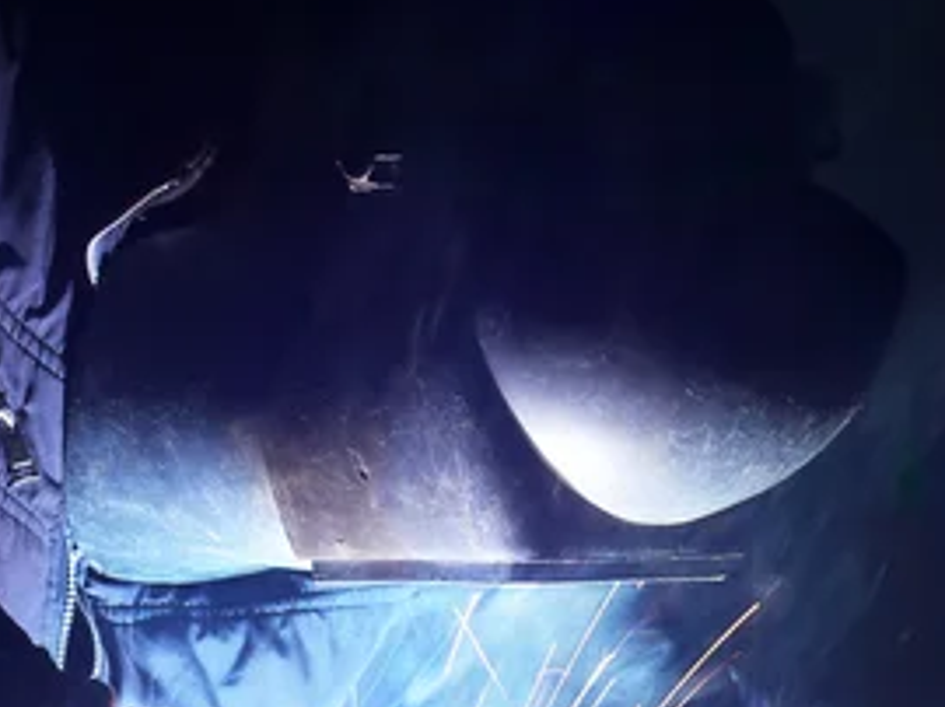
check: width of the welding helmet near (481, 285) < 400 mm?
Yes.

